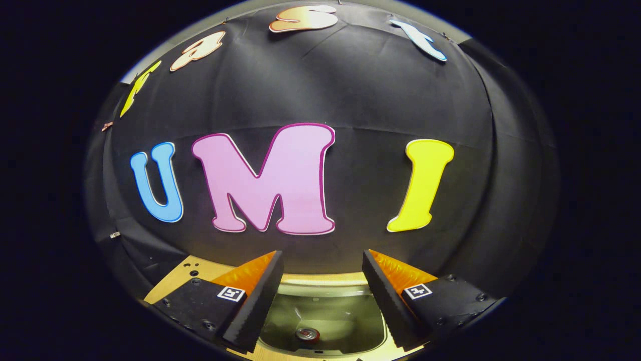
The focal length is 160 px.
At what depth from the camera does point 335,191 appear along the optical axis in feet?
1.175

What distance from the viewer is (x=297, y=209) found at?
14.66 inches

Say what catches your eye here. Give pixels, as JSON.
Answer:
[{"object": "can", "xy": [308, 335]}, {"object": "open bin", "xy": [325, 321]}]

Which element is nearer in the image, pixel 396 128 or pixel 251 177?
pixel 396 128

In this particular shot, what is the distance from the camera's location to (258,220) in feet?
1.266

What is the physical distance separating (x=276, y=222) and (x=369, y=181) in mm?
255

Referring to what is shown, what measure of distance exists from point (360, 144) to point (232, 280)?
325 millimetres

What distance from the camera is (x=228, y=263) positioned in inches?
20.33

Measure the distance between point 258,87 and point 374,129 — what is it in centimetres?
26.8

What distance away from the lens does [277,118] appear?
0.963 ft

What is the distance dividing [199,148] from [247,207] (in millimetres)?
212

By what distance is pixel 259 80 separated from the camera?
0.259 m

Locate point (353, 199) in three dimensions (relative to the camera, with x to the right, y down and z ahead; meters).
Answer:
(0.076, 0.036, 0.367)

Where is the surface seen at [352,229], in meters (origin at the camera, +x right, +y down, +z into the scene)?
(0.084, 0.130, 0.403)

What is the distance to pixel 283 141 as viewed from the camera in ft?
1.017

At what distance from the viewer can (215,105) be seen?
269 millimetres

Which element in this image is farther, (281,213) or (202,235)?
(202,235)
